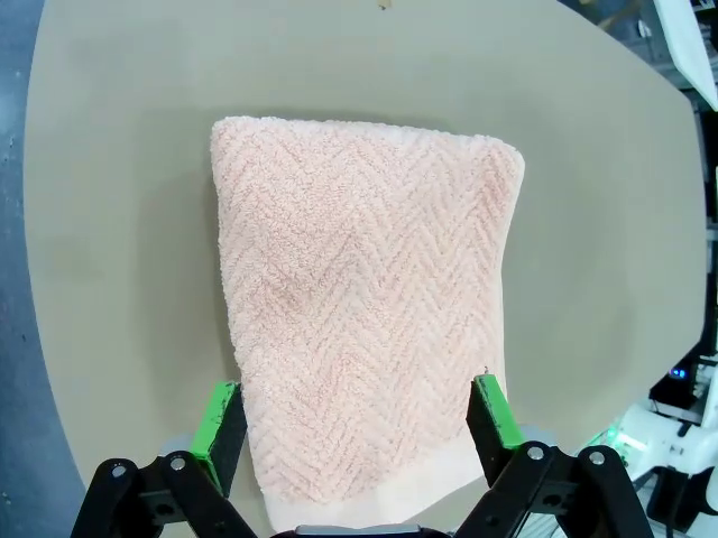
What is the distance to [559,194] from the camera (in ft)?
1.283

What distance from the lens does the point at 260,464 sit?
0.684 feet

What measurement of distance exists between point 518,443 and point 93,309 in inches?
8.90

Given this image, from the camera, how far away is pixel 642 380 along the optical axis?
0.556 metres

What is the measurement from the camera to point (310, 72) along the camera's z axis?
0.837 feet

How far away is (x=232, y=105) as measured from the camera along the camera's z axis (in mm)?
233

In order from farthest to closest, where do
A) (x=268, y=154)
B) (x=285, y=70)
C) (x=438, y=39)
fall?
(x=438, y=39) → (x=285, y=70) → (x=268, y=154)

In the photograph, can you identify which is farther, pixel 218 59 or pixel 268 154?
pixel 218 59

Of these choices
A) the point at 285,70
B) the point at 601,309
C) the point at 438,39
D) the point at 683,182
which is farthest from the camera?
the point at 683,182

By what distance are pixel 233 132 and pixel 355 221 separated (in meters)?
0.080

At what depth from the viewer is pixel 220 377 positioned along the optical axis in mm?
243

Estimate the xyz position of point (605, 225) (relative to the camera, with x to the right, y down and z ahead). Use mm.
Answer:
(311, -62, 443)

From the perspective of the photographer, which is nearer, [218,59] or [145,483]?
[145,483]

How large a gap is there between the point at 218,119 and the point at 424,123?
0.159 m

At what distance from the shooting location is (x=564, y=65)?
0.392 meters

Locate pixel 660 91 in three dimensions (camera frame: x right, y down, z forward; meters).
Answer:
(0.574, -0.349, 0.559)

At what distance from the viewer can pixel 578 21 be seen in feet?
1.351

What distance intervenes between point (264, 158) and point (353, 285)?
8.4cm

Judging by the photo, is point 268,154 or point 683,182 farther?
point 683,182

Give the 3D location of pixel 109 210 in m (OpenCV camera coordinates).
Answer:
(-0.144, -0.038, 0.204)

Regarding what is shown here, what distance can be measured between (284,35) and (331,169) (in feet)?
0.393

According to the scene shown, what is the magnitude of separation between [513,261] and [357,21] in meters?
0.249

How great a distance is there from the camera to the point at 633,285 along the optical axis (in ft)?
1.635
